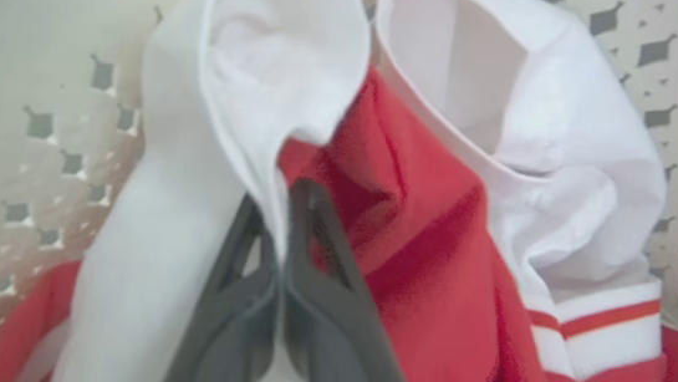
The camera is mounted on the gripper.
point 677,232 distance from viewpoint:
7.0 in.
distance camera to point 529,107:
6.2 in.
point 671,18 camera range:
5.5 in.
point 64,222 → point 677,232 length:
6.4 in.
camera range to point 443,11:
5.8 in.
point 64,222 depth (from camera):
4.9 in.
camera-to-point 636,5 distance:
5.5 in.
